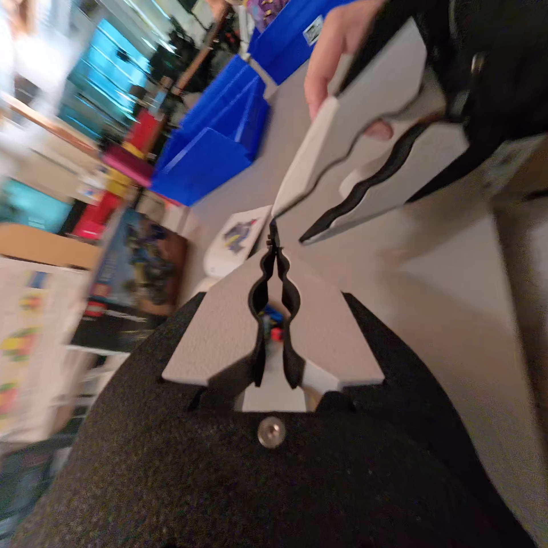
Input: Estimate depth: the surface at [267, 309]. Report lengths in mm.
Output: about 250 millimeters
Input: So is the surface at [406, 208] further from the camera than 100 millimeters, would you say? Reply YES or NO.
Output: YES
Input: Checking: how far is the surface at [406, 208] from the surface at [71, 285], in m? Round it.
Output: about 0.55 meters
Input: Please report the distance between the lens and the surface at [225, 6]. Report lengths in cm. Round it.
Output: about 265 centimeters
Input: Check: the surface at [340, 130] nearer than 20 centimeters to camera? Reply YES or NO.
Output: YES
